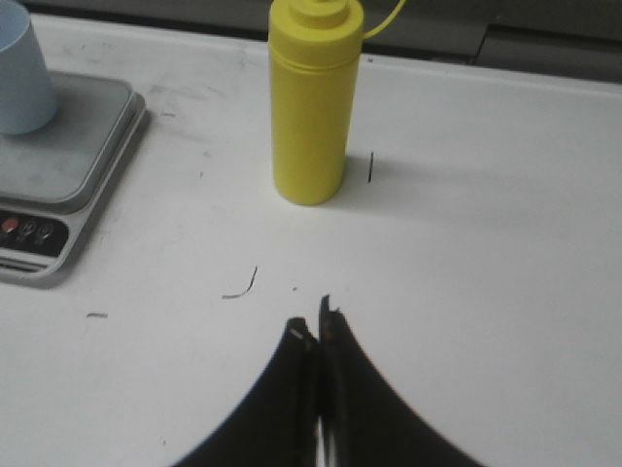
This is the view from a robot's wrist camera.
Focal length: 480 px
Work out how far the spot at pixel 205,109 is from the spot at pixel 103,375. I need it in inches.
About 10.7 inches

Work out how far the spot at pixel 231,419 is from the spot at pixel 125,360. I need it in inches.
About 11.7 inches

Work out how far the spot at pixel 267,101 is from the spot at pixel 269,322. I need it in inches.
About 9.6 inches

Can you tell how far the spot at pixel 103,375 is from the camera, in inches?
About 13.1 inches

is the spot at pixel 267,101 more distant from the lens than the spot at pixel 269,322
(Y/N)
Y

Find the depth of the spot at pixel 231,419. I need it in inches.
About 2.9 inches

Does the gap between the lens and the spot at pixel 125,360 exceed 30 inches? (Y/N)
N

